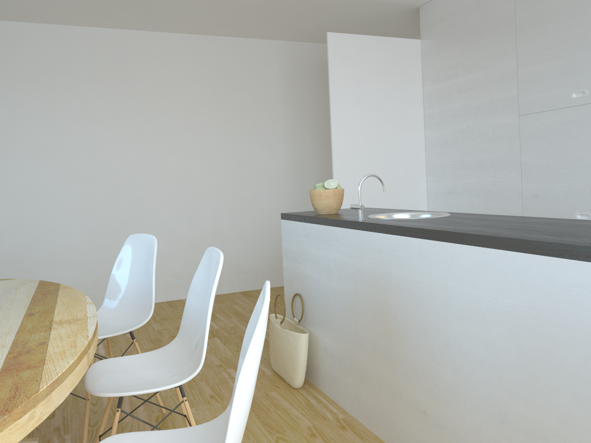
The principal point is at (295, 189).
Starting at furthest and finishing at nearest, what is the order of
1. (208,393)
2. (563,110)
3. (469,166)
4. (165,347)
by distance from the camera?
(469,166), (563,110), (208,393), (165,347)

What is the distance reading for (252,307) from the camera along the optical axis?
15.4ft

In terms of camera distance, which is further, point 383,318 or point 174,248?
point 174,248

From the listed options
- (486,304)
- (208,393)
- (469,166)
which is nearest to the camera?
(486,304)

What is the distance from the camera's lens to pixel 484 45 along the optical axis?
3.98 meters

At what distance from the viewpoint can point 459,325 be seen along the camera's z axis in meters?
1.73

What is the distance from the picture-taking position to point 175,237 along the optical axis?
17.0 ft

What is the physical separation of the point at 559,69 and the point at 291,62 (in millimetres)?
2974

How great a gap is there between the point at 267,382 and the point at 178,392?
0.96 metres

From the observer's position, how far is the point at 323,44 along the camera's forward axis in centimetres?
583

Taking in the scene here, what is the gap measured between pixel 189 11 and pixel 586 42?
3.15m

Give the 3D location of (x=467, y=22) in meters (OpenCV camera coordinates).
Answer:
(1.40, -1.35, 4.14)

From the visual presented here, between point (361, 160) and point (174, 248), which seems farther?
point (174, 248)

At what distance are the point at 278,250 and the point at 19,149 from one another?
2.72m

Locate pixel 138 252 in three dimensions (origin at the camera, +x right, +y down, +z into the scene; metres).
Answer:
(-0.85, 0.34, 2.75)

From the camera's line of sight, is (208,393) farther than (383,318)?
Yes

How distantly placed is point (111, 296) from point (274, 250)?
291 cm

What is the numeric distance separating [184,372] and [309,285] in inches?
43.7

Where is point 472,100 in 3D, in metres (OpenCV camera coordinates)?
(1.43, -0.72, 4.13)

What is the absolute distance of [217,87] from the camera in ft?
17.5

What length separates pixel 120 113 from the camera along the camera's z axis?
4.97 meters

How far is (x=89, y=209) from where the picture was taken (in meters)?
4.86

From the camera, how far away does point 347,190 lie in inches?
173
